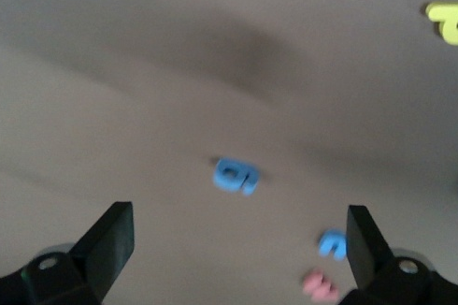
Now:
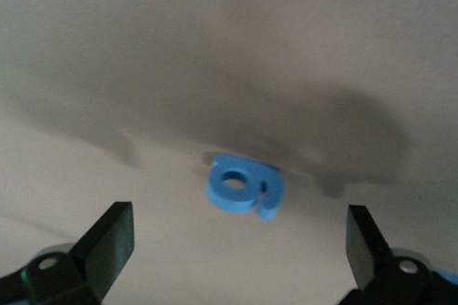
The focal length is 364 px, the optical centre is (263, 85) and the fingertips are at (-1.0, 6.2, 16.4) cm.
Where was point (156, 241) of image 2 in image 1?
[159, 216]
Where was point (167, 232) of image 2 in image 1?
[172, 208]
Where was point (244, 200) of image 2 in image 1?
[234, 183]
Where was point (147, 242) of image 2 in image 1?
[151, 217]
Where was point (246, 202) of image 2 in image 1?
[236, 185]
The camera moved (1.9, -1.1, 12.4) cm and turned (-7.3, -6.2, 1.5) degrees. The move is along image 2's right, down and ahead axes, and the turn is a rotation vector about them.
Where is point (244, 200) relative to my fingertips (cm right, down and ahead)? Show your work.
Same point in image 1: (234, 183)
Lens distortion: small
With the camera's turn undone = (234, 183) rotated by (7.3, 6.2, -1.5) degrees = (276, 135)
Disparity in y = 135 - 200 = -65 px
Pixels from centre = 135 - 85 = 50 px
Depth = (focal length * move down - pixels from centre * move ahead) / disparity = (364 * (-1.1) - 50 * 12.4) / (-65) = (-400.4 - 620) / (-65) = -1020.4 / (-65) = 15.7 cm
Right of the camera = (x - centre x) * depth / focal length = (244 - 263) * 15.7 / 364 = -0.8 cm
Down from the camera = (y - centre y) * depth / focal length = (200 - 85) * 15.7 / 364 = 5.0 cm
Offset = (right, down, depth) - fingertips = (-0.8, 5.0, 15.7) - (-1.0, 6.2, 16.4) = (0.2, -1.2, -0.7) cm
Would closing now pinch that exact spot? maybe
